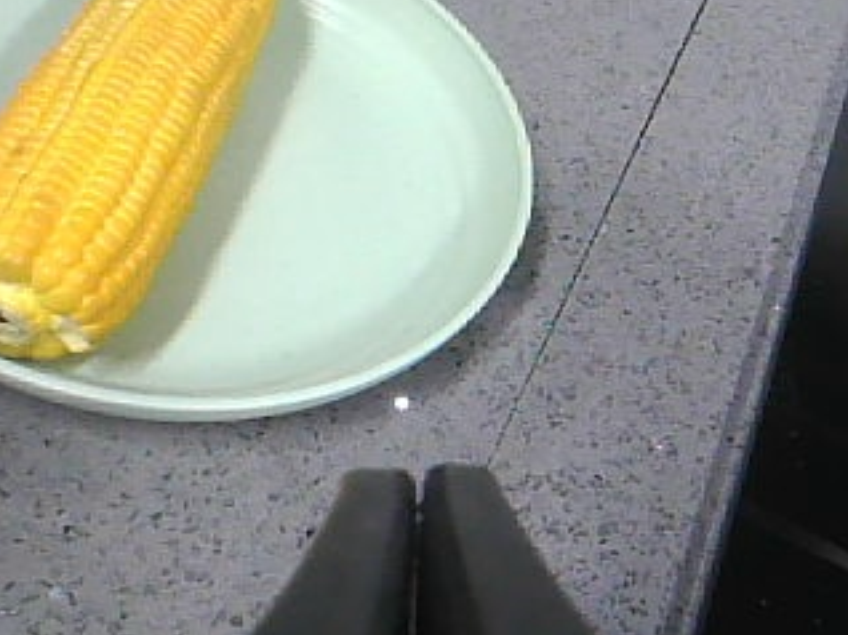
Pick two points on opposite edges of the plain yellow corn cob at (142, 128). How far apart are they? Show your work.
Physical size ≈ 4.9 cm
Endpoints: (40, 61), (207, 172)
Apparent size = √((207 − 40)² + (172 − 61)²) = 201 px
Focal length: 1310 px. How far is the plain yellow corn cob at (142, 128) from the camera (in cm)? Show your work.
Distance from the camera = focal length × physical size ÷ apparent size = 1310 × 4.9 ÷ 201 = 31.9 cm
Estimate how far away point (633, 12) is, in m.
0.471
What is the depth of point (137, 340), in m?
0.318
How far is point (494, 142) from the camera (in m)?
0.379
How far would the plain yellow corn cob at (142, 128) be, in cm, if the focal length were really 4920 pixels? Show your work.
Distance from the camera = focal length × physical size ÷ apparent size = 4920 × 4.9 ÷ 201 = 119.9 cm
